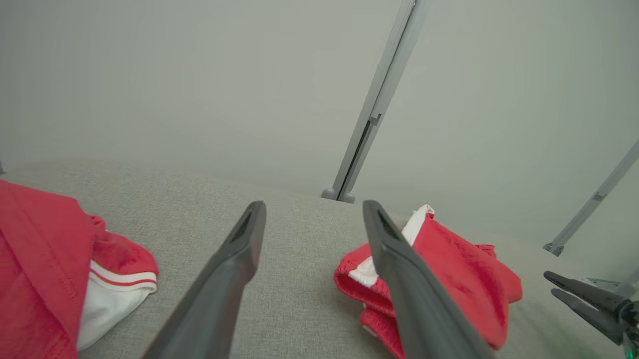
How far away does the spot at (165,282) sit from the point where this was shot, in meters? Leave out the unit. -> 0.204
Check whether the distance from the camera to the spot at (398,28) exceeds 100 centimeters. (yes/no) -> no
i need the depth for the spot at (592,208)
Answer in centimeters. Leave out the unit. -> 94.4
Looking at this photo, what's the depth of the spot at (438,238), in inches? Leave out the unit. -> 14.8
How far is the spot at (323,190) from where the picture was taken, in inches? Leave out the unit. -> 31.2
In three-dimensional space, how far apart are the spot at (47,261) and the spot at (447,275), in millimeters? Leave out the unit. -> 355
